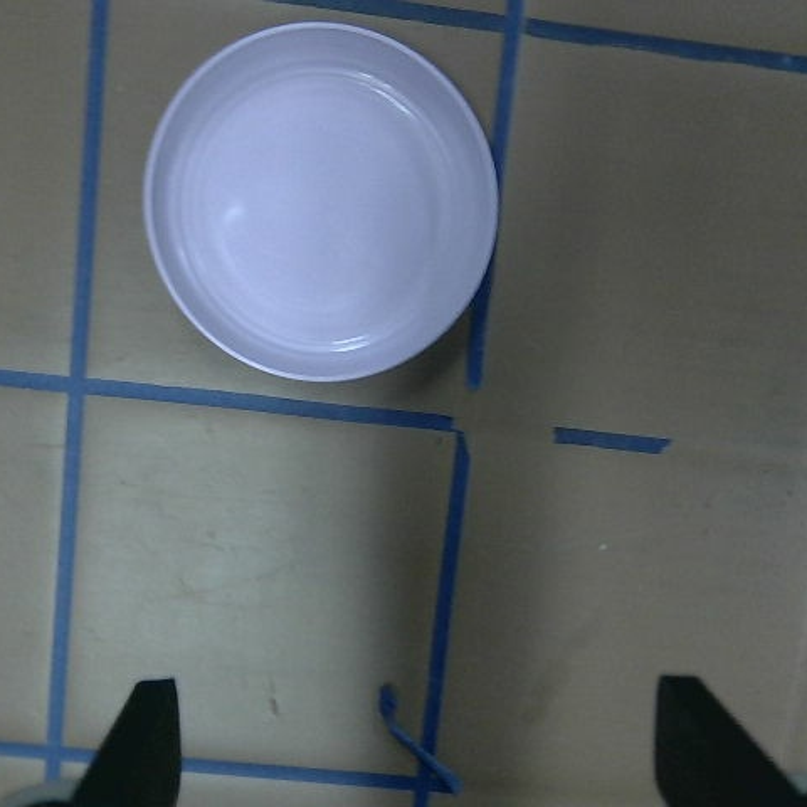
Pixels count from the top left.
5.5 in forward along the gripper axis — would that still leave it short of the plate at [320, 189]?
a) Yes
b) No
a)
What would it take, sideways and vertically, for the arm to point at the plate?
a) right by 1.5 in, then down by 6.1 in
b) right by 1.5 in, then up by 6.1 in
c) left by 1.5 in, then down by 6.1 in
d) left by 1.5 in, then up by 6.1 in
d)
